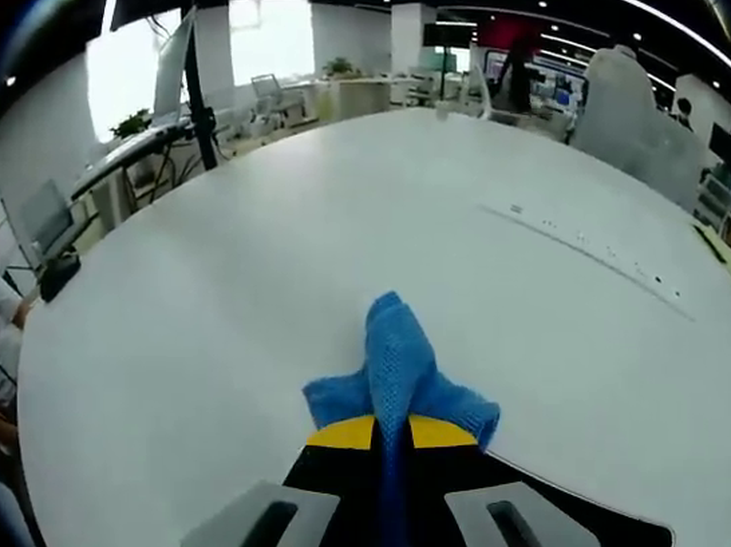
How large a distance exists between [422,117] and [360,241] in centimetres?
63.7

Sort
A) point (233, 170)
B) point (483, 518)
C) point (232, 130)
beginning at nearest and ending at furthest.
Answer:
point (483, 518)
point (233, 170)
point (232, 130)

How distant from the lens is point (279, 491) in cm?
5.4

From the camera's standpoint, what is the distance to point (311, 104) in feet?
11.799

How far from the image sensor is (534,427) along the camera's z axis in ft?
0.380

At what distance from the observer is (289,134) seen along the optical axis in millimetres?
3469

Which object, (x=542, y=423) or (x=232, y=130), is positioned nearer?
(x=542, y=423)

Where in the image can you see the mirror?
(608, 536)

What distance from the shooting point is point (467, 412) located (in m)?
0.102

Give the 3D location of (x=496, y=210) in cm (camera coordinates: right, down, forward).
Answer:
(14.3, -7.1, 28.3)

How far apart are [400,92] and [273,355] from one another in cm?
492.9

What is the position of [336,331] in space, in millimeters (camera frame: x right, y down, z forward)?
(-18, 36, 174)

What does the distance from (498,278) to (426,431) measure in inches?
5.99

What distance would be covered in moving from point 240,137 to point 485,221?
4.687m

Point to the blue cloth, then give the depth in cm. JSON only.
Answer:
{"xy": [394, 359], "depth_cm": 11.9}

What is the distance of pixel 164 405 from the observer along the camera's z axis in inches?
5.17

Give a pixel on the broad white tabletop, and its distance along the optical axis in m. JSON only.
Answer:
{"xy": [268, 272], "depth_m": 0.220}

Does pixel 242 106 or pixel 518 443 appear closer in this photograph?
pixel 518 443

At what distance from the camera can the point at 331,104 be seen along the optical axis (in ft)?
10.537

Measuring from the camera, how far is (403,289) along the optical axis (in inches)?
7.82
